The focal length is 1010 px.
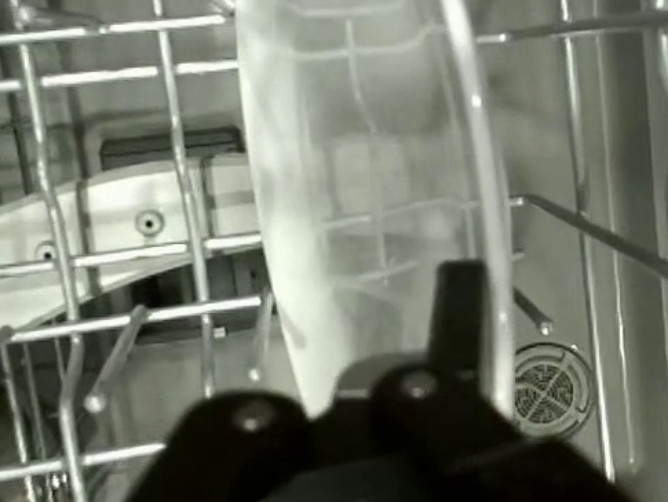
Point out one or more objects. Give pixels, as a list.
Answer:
- white plate [364, 61]

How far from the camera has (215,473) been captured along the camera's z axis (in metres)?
0.107

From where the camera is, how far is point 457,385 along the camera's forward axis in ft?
0.401

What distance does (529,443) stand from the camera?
0.101 meters

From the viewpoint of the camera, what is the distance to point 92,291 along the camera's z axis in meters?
0.369

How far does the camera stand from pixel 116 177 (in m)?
0.365

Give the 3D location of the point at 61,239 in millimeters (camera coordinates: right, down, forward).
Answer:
(-85, -4, 346)

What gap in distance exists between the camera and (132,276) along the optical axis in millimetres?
373

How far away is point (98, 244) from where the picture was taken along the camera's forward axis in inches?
14.42

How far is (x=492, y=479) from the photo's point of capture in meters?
0.095

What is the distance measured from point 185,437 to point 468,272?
0.056 meters

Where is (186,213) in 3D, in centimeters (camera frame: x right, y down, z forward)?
(-4.8, -1.3, 35.3)
